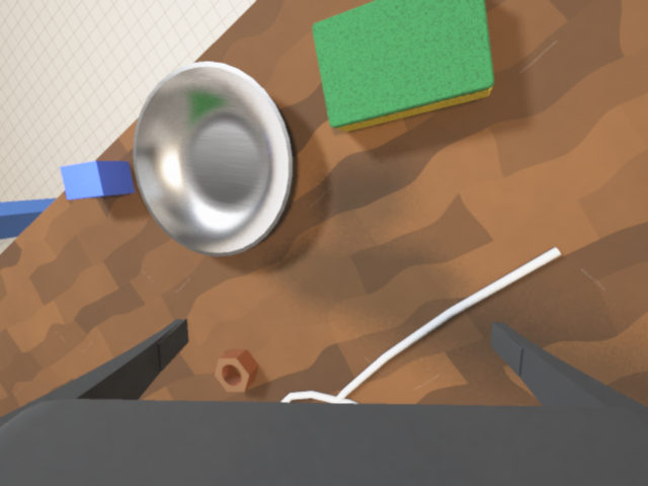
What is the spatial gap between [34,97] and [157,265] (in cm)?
175.0

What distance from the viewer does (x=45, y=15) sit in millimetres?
1464

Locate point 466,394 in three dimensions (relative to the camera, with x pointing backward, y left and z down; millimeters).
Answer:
(-267, -106, 113)

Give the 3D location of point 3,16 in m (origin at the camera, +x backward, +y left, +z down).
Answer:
(-1.542, 1.340, -0.947)

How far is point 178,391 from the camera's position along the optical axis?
37.2cm

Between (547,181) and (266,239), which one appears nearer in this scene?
(547,181)

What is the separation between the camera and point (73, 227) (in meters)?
0.378

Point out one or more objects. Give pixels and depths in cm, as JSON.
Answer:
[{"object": "block", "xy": [97, 179], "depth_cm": 31.0}, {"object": "sponge", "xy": [402, 59], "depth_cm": 20.9}, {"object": "bowl", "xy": [212, 159], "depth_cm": 30.0}, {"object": "nut", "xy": [231, 375], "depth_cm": 33.4}]

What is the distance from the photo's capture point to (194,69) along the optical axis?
0.866 ft

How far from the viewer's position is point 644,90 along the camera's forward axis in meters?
0.198

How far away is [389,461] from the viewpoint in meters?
0.040

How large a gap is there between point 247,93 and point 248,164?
5.3cm

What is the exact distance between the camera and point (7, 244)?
183.3cm

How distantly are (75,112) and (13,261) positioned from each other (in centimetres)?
138.8

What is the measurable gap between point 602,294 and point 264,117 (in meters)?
0.255

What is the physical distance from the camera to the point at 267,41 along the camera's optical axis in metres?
0.268
